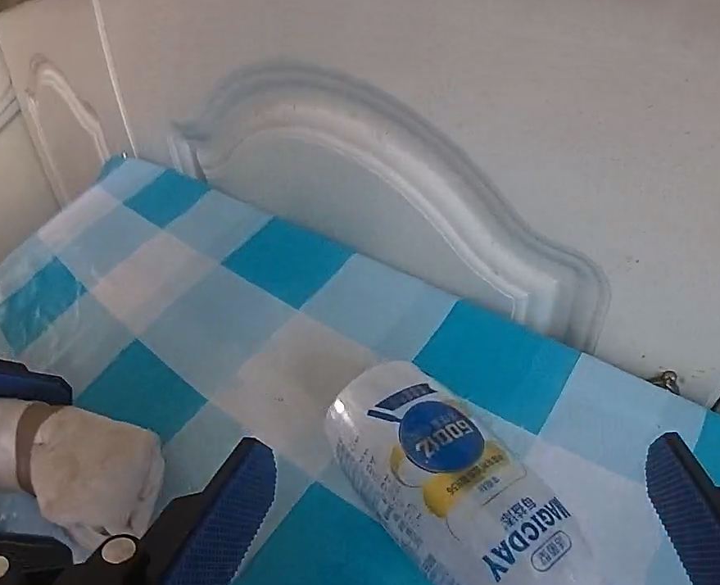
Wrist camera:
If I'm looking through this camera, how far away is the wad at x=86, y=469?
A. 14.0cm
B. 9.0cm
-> A
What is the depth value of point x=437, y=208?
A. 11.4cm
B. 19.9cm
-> B
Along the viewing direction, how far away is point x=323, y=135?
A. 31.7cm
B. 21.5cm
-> B
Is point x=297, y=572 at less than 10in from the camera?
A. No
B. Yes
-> B
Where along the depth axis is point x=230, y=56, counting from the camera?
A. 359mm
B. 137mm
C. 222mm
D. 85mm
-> C
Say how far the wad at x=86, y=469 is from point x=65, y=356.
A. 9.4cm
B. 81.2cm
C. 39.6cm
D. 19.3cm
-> A
